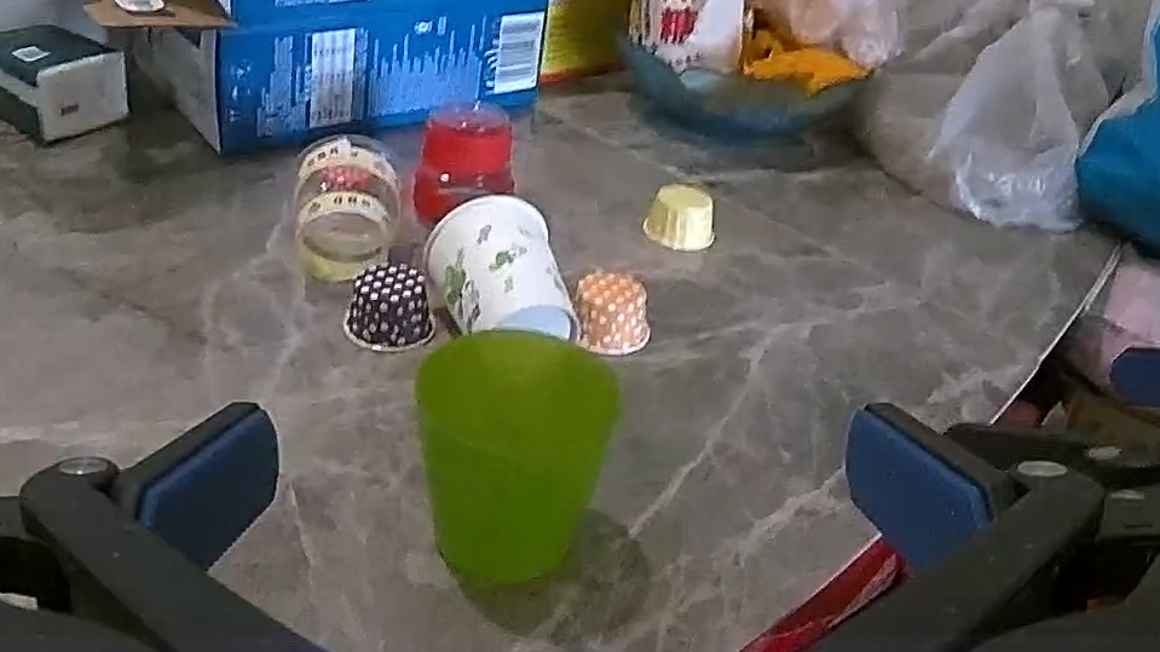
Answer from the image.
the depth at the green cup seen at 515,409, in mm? 334 millimetres
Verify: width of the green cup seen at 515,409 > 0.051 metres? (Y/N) Y
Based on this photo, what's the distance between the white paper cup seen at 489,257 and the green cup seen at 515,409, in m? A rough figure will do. 0.13 metres
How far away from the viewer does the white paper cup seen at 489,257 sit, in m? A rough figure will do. 0.45 metres
